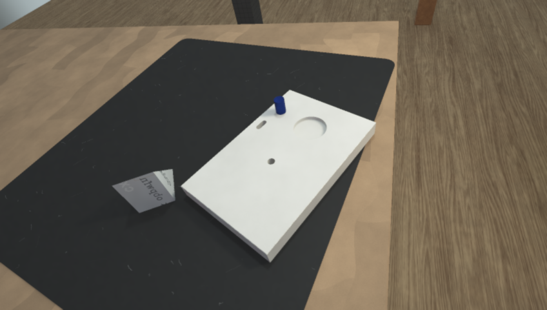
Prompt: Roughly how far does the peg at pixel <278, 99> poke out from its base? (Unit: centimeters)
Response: 2.1 cm

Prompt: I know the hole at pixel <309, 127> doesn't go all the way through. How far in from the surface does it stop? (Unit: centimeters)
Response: 0.5 cm

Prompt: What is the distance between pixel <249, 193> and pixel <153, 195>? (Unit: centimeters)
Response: 11.2 cm

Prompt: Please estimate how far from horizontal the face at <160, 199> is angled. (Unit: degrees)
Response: 90°

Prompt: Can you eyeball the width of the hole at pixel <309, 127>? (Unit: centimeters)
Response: 4.2 cm

